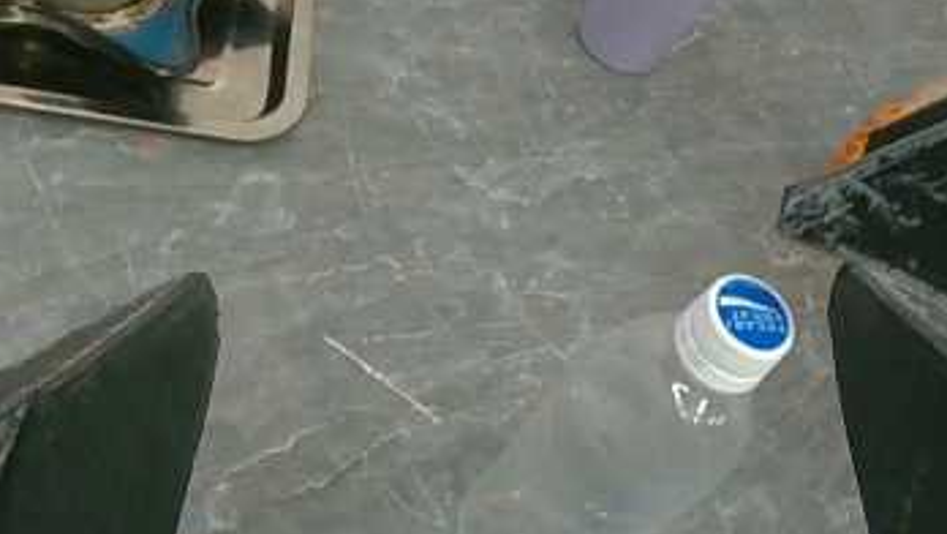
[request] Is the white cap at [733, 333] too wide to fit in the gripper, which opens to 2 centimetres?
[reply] yes
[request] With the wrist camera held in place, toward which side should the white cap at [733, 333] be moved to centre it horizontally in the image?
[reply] left
